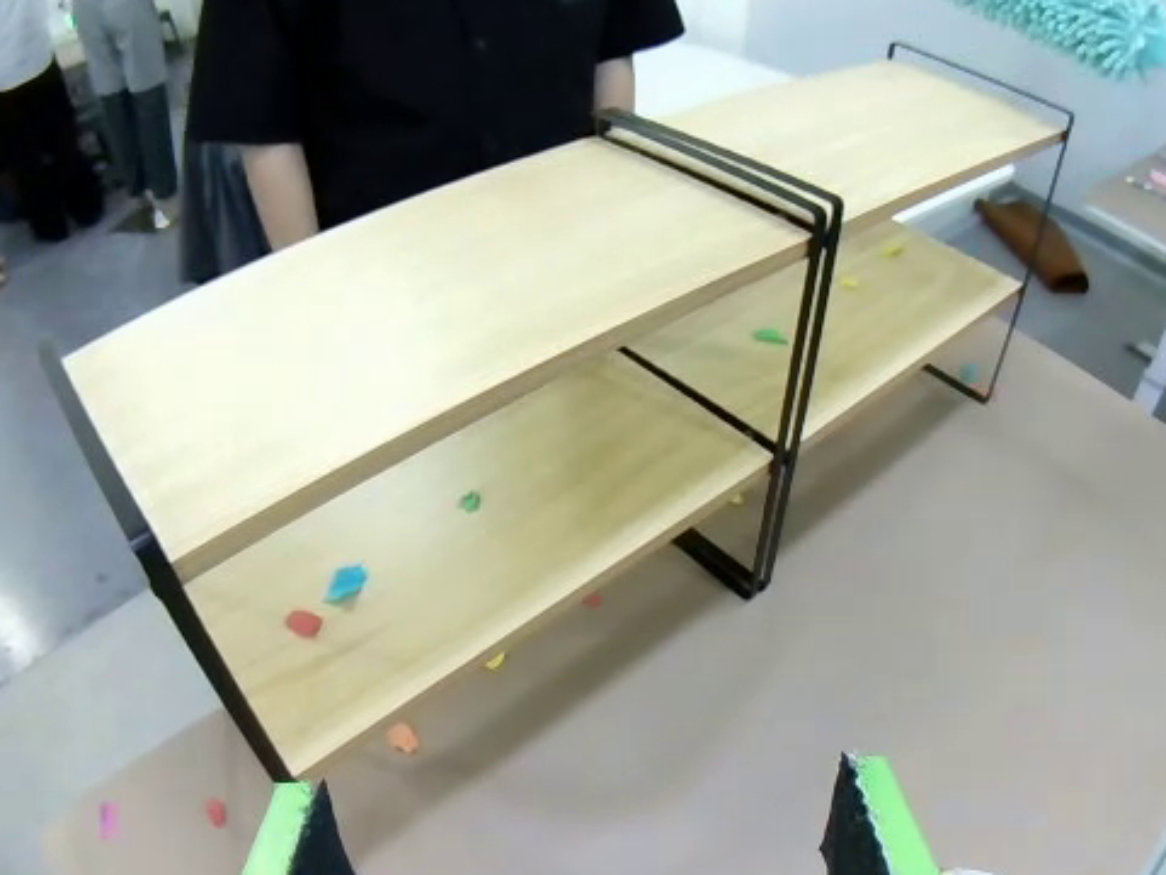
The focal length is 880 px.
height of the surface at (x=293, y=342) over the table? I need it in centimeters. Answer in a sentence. Relative to the table, the height of the surface at (x=293, y=342) is 34.6 cm.
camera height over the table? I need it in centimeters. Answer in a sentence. The lens's height over the table is 58.4 cm.
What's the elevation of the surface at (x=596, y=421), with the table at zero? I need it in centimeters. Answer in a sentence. The surface at (x=596, y=421) is 16.0 cm above the table.
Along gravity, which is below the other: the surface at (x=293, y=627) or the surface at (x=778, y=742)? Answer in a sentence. The one that's lower is the surface at (x=778, y=742).
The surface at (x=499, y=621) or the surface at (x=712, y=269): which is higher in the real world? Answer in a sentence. Of the surface at (x=499, y=621) and the surface at (x=712, y=269), the surface at (x=712, y=269) is higher.
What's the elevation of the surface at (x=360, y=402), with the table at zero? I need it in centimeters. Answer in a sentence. Relative to the table, the height of the surface at (x=360, y=402) is 34.5 cm.
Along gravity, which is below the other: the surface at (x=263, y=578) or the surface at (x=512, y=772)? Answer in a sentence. The one that's lower is the surface at (x=512, y=772).
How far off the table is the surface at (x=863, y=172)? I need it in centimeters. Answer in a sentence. Measured up from the table, the surface at (x=863, y=172) is at 34.4 cm.
